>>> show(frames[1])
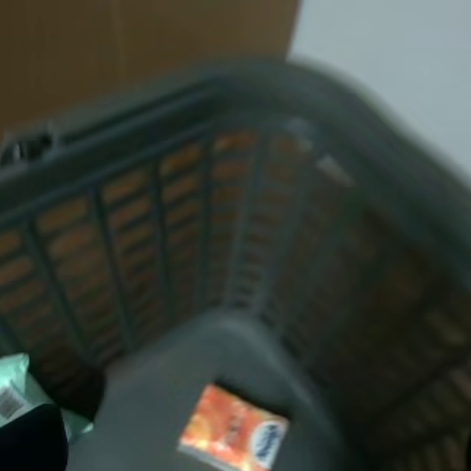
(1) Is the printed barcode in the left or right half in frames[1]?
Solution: left
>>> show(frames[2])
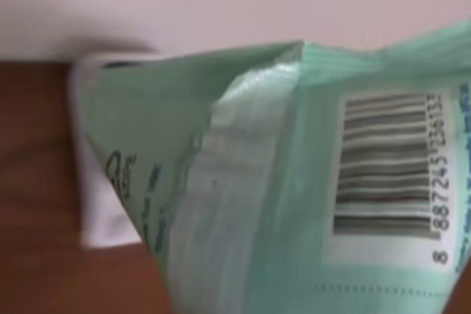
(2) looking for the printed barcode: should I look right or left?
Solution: right
